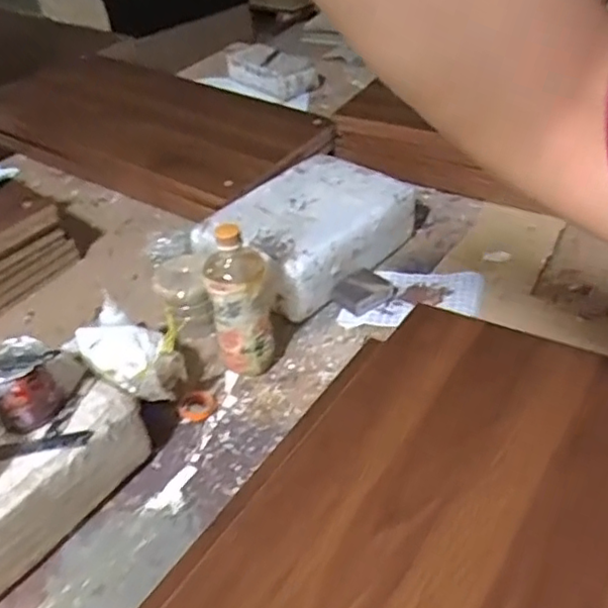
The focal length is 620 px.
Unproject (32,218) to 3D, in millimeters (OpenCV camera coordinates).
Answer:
(-402, -126, 915)

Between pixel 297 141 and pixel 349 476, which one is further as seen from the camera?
pixel 297 141

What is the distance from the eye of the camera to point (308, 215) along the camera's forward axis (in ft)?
2.972

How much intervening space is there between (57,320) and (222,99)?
0.639 metres

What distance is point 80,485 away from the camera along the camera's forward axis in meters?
0.626

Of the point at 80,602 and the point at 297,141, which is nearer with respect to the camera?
the point at 80,602

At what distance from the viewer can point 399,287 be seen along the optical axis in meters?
0.915

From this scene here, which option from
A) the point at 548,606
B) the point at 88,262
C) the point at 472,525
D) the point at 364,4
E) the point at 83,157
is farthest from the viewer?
the point at 83,157

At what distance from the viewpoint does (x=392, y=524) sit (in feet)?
1.805

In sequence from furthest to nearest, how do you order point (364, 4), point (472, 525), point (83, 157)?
point (83, 157)
point (472, 525)
point (364, 4)

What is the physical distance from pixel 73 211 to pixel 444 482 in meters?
0.884

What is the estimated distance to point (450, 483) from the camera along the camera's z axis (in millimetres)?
584

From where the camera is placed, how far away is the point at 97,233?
1092 millimetres

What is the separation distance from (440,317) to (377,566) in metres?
0.341

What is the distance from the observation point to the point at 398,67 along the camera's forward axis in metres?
0.262

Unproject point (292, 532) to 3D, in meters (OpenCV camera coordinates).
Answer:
(-0.010, 0.201, 0.542)

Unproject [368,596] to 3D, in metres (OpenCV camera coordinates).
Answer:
(0.052, 0.238, 0.502)

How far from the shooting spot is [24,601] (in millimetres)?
605

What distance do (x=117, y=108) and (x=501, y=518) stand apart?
108.6 cm

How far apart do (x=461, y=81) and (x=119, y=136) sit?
103.5 cm

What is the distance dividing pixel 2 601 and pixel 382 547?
1.243ft

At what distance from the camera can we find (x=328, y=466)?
0.593m

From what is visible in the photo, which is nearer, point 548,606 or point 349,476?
point 548,606
